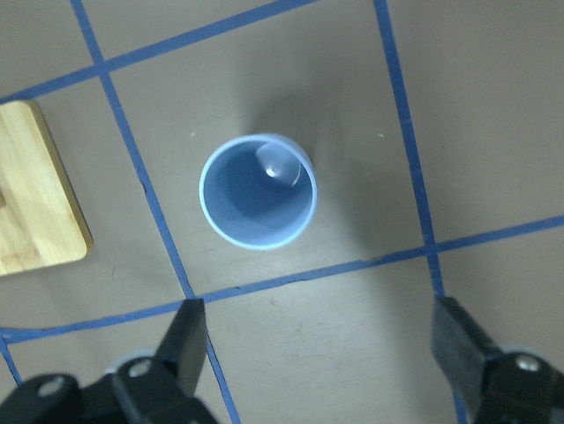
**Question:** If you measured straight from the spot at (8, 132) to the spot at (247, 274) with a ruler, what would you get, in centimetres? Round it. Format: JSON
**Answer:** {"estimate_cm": 25}

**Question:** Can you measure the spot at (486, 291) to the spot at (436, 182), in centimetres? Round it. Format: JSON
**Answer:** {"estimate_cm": 12}

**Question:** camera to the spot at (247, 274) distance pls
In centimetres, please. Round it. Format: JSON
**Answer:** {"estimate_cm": 40}

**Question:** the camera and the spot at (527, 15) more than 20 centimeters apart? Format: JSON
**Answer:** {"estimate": true}

